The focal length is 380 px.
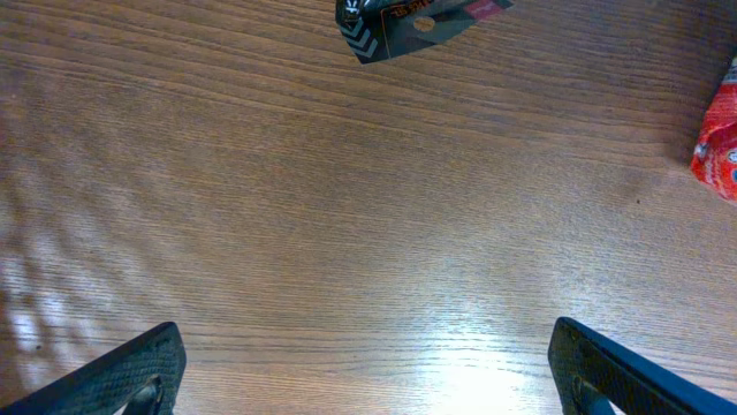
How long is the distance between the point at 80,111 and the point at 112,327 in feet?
0.443

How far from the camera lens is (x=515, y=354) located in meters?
0.267

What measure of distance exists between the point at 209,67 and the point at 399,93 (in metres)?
0.100

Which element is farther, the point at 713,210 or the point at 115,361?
the point at 713,210

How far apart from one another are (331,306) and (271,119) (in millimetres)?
122

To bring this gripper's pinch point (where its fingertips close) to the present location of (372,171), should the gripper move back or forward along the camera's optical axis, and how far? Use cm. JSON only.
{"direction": "forward", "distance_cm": 12.1}

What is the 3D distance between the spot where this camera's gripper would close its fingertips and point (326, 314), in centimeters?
15.6

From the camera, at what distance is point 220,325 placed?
0.242 m

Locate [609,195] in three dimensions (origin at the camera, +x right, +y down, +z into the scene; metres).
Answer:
(0.150, -0.008, 0.232)

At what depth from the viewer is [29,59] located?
0.185 metres

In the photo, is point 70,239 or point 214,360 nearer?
point 70,239

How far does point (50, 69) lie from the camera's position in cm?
18.7

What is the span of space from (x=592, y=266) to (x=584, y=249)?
0.015 metres

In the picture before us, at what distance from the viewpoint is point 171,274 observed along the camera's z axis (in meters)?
0.228

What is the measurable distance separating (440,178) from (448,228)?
0.033 meters

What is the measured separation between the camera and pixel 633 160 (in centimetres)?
22.6

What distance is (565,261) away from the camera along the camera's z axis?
0.245 metres

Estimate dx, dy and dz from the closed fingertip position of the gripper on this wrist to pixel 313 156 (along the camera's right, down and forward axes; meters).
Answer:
(-0.030, -0.063, 0.115)

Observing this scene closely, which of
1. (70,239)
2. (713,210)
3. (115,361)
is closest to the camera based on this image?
(115,361)

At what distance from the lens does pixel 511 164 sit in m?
0.221

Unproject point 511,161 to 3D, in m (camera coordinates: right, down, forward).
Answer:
(0.084, -0.027, 0.220)

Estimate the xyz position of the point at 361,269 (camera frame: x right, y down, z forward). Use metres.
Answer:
(-0.005, 0.038, 0.236)

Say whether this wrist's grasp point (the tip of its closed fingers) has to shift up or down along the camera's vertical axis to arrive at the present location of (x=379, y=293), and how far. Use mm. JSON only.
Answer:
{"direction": "down", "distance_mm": 21}

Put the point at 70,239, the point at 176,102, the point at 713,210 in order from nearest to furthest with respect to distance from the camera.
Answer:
the point at 176,102 → the point at 70,239 → the point at 713,210

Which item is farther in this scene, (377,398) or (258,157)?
(377,398)

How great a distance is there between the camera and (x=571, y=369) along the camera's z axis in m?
0.086
